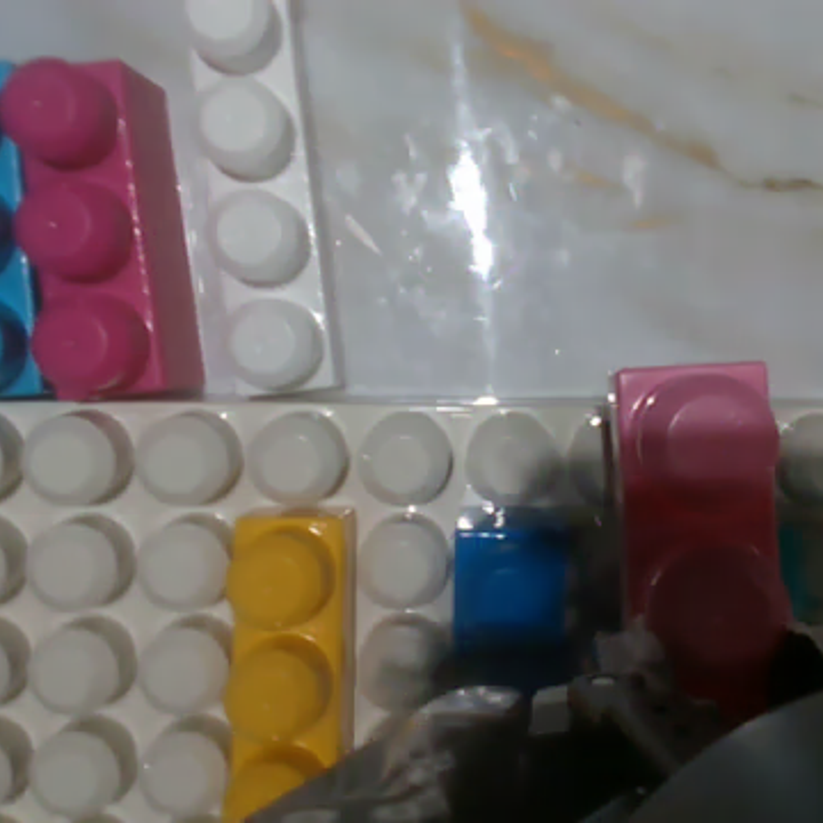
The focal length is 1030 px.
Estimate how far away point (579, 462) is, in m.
0.31
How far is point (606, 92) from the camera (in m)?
0.33
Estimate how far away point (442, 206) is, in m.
0.34
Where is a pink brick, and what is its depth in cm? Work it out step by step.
Position in the image: (85, 113)
Edges: (76, 65), (123, 394)
Apparent size = sqrt((123 - 76)^2 + (394 - 65)^2) = 332 px
Real size ≈ 8.9 cm
Depth = focal length * real size / apparent size = 1030 * 8.9 / 332 = 27.6 cm
